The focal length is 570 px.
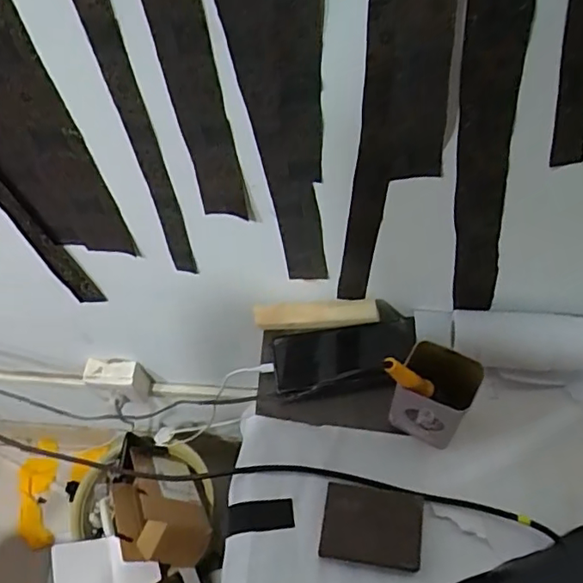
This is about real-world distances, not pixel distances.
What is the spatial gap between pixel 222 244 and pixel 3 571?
1.058 m

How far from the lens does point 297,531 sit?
1.914 ft

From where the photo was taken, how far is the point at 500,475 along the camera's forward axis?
0.613 m

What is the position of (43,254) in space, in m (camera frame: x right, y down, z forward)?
(-0.303, -0.045, 0.693)

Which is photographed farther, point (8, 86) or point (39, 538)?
point (39, 538)

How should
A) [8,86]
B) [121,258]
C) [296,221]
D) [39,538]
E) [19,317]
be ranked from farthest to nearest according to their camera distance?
1. [39,538]
2. [19,317]
3. [121,258]
4. [296,221]
5. [8,86]

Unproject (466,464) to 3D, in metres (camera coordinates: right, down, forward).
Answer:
(0.189, 0.187, 0.614)

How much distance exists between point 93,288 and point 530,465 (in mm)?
567

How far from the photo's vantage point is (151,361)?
35.33 inches

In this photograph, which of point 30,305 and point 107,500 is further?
point 107,500

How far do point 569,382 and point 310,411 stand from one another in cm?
29.2

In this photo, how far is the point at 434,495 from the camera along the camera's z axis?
0.588 meters

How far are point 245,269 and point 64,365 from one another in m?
0.489

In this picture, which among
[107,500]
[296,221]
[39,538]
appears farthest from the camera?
[39,538]

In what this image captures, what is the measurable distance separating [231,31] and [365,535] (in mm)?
468

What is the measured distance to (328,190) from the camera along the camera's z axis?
54.7cm

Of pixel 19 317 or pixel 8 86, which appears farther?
pixel 19 317

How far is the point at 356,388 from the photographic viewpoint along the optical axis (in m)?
0.652

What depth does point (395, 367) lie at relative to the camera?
508mm

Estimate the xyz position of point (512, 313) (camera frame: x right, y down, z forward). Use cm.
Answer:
(25.7, 2.6, 66.2)

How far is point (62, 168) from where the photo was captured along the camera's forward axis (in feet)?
1.837

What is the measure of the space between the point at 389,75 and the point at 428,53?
35 mm

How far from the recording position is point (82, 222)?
0.637 metres
